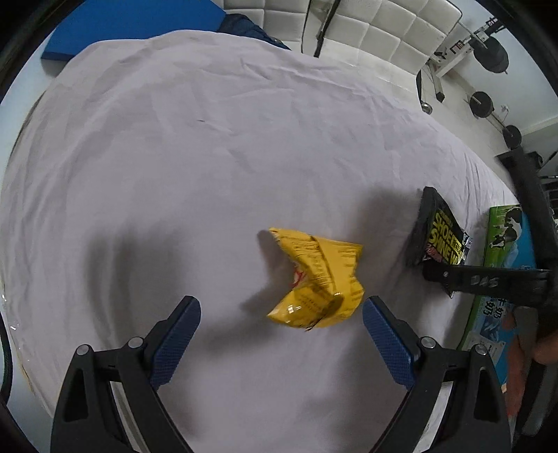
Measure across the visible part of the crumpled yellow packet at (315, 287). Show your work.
True span ≈ 6.7 cm
Edge pixels: (315, 327), (317, 236)
Apparent span = sqrt((317 - 315)^2 + (327 - 236)^2) = 91 px
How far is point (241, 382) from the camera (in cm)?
17.2
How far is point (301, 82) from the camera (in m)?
0.180
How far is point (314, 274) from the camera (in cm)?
13.9
